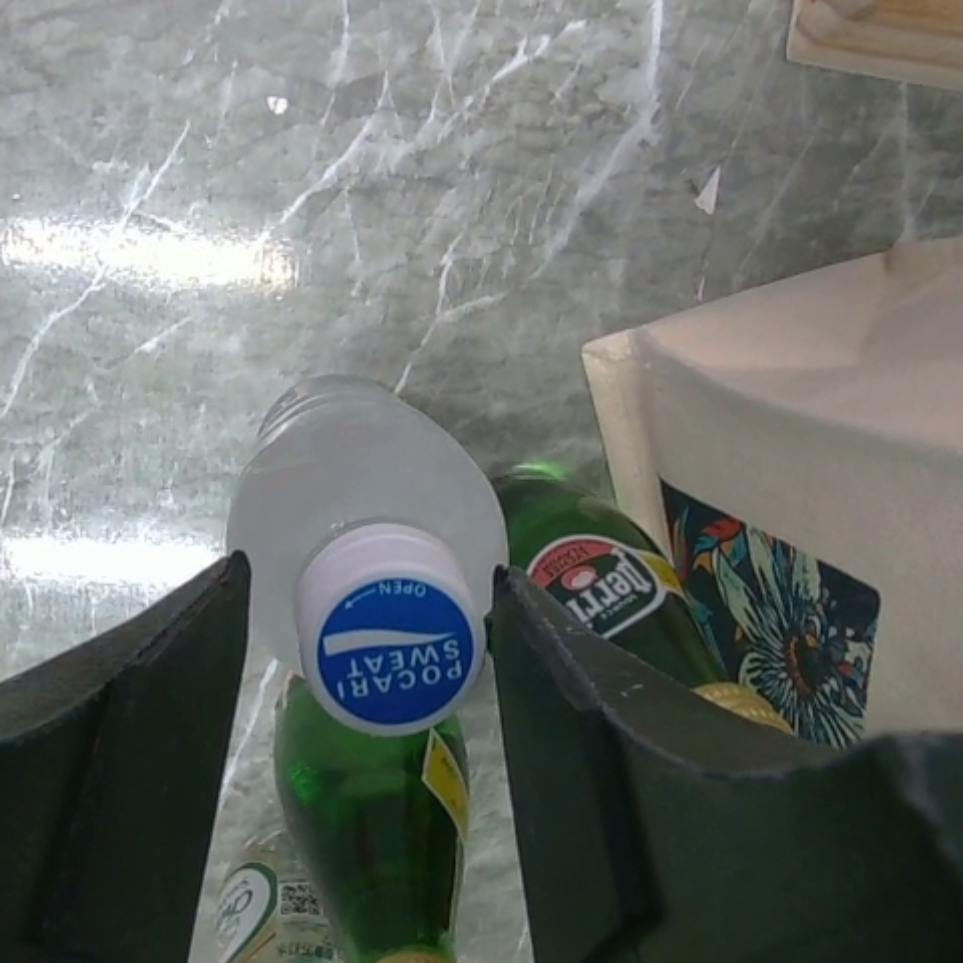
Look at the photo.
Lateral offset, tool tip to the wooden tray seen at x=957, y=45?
207 mm to the right to line up with the wooden tray.
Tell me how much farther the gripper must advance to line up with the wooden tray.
227 mm along the approach axis.
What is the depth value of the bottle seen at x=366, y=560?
Looks like 124 mm.
